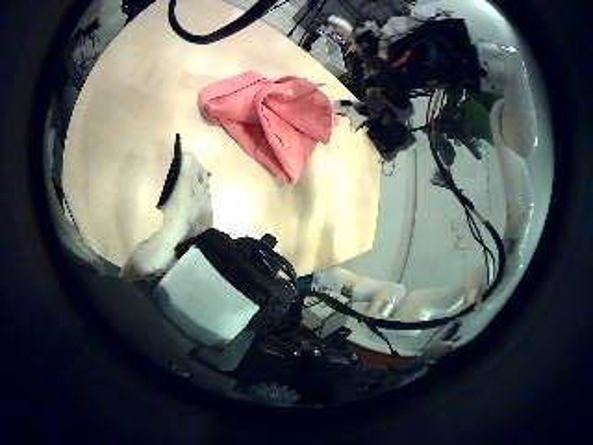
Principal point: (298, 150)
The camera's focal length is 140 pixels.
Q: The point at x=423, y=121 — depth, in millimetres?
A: 948 millimetres.
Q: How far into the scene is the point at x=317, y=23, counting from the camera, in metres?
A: 1.341 metres.
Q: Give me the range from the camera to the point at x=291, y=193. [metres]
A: 0.357 metres.
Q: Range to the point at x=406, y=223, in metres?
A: 0.837 metres.
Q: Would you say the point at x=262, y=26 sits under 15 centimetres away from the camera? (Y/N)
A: N.
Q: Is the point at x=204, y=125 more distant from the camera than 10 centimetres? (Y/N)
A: Y.
